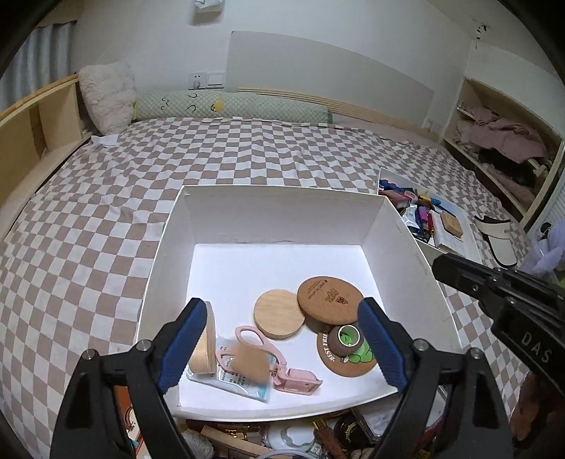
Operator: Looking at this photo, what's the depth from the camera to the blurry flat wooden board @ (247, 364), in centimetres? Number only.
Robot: 21.5
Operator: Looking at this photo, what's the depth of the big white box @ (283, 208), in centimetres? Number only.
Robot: 30.9
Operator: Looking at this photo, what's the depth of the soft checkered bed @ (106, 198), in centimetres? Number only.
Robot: 36.7
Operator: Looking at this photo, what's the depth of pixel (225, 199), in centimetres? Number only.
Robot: 28.6
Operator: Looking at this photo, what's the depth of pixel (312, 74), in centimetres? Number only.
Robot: 78.5
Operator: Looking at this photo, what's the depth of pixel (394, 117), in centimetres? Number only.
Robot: 97.6
